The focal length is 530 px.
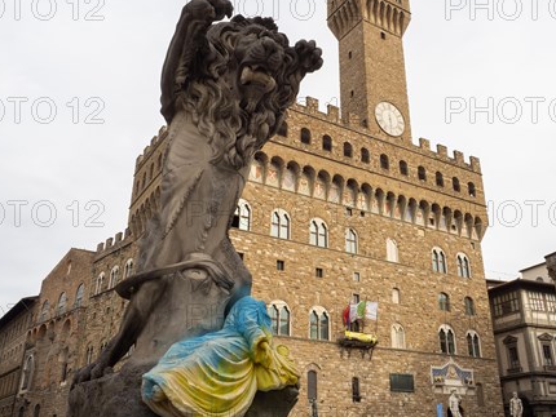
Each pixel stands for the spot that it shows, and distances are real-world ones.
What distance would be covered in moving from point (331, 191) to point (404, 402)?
38.2 ft

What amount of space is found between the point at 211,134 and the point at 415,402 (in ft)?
89.6

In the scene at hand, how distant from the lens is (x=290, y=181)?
28.6 metres

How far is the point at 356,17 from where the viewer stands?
36.3 metres

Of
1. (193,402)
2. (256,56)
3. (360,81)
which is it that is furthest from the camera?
(360,81)

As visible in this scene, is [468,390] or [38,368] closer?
[468,390]

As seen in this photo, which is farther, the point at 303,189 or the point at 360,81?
the point at 360,81

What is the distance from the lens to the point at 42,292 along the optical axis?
44.7 metres

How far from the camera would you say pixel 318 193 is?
29.4 meters

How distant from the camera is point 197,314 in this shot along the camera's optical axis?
141 inches

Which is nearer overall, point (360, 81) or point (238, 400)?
point (238, 400)

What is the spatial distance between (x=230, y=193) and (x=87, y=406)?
167cm

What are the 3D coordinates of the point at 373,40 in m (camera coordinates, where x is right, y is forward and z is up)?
(6.48, 35.55, 11.48)

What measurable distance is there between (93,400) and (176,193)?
4.76 ft

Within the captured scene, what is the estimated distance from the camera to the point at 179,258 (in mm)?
3824

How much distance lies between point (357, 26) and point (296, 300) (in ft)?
65.5

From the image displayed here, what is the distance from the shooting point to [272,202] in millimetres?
27651

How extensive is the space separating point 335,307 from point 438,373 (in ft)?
23.9

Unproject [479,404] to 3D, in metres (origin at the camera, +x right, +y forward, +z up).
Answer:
(11.36, 30.15, -11.07)

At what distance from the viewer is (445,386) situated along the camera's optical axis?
29365 mm

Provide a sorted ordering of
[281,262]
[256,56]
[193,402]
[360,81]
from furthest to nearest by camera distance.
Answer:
[360,81], [281,262], [256,56], [193,402]

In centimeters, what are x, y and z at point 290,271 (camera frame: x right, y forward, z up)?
(63, 2702, -315)

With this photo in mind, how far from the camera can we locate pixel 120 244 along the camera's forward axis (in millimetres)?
33375
